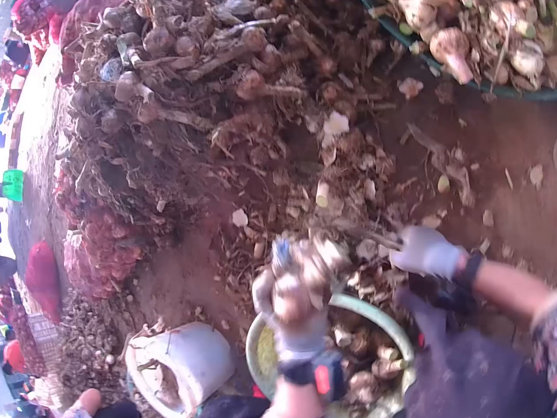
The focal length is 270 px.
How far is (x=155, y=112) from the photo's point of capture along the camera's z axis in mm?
425

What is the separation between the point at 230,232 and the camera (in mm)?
681

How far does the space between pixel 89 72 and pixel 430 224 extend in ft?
2.436

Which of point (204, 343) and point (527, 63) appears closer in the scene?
point (527, 63)

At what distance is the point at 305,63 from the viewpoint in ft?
1.681

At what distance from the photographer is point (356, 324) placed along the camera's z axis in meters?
0.496

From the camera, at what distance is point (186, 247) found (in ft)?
2.492

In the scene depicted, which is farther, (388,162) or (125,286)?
(125,286)

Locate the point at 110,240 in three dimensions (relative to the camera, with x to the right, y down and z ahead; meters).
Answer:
(-0.493, 0.097, 0.678)

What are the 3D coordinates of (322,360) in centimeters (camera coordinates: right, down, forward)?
(5.0, 18.4, 28.9)

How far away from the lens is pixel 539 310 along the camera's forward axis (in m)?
0.203

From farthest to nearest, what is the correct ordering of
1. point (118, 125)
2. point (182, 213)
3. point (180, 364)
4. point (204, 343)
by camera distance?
point (182, 213), point (204, 343), point (180, 364), point (118, 125)

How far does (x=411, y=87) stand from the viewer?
45.5 centimetres

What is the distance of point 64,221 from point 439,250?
1985mm

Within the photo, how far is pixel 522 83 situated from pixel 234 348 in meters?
0.876

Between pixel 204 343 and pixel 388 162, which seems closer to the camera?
pixel 388 162

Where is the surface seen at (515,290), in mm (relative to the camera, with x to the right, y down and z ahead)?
(303, 113, 238)

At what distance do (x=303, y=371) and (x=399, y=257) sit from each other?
22.4cm

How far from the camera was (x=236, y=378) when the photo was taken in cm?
70.5

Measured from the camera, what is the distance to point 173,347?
22.38 inches

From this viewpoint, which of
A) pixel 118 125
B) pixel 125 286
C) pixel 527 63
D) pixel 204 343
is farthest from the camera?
pixel 125 286

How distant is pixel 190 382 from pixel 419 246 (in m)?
0.579

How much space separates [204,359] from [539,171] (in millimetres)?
890
